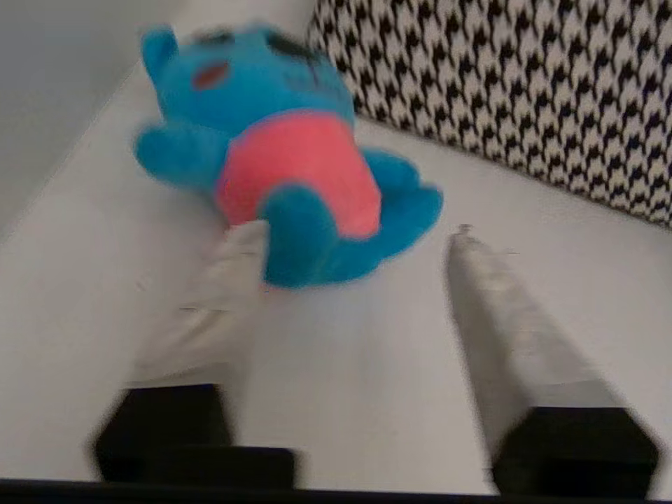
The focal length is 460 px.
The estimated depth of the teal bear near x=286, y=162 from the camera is 20.7 cm.
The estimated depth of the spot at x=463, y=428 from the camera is 22.2 cm.
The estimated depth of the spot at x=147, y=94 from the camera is 28.2 cm.
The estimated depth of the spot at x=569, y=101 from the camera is 36.6 cm.
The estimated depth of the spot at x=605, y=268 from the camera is 36.5 cm.
